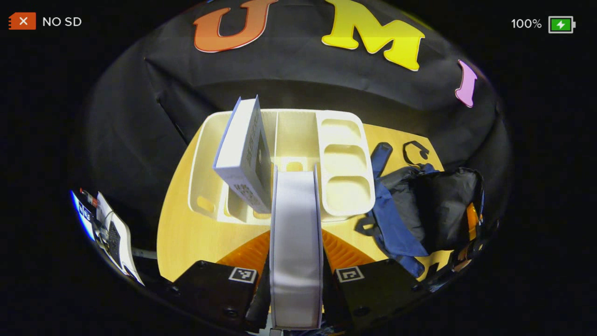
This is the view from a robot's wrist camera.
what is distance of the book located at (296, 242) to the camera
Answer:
4.1 inches
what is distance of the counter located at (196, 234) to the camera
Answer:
11.7 inches
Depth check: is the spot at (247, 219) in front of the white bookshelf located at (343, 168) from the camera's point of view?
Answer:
nope
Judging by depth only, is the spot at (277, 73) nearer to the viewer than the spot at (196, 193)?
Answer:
nope
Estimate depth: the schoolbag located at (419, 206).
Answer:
13.3 inches
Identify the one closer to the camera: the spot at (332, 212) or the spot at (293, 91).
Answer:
the spot at (332, 212)
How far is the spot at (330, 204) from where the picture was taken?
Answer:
9.5 inches
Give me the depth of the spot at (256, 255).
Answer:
3.5 inches
